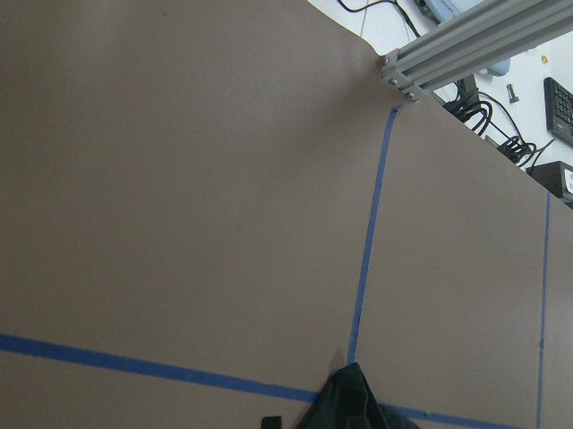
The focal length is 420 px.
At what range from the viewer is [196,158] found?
334 mm

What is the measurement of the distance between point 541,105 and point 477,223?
0.57 meters

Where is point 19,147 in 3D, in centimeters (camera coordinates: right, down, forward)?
(-17.1, -4.5, 26.6)

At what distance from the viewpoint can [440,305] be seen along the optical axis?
19.27 inches

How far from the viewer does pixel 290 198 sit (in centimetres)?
38.2

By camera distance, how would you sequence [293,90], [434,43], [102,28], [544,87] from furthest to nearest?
[544,87] > [434,43] > [293,90] > [102,28]

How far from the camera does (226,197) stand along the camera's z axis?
34.6cm

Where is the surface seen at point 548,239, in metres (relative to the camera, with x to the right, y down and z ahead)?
(0.421, 0.037, 0.669)

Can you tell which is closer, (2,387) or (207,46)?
(2,387)

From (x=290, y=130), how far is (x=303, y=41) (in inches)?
3.73

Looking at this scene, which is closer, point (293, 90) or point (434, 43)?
point (293, 90)

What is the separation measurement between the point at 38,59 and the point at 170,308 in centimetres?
19.4

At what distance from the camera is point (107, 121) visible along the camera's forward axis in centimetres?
29.8

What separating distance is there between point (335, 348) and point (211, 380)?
0.417 ft

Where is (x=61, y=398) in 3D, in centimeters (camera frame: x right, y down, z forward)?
(-14.4, 11.6, 26.6)

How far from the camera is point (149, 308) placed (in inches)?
11.90

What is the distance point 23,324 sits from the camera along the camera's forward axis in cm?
25.8

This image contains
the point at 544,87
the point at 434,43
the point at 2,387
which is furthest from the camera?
the point at 544,87

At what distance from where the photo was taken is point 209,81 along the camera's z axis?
13.66 inches

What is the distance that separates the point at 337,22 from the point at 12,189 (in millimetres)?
345

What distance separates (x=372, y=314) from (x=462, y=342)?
158 mm

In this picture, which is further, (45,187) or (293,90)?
(293,90)

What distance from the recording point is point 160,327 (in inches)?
12.05
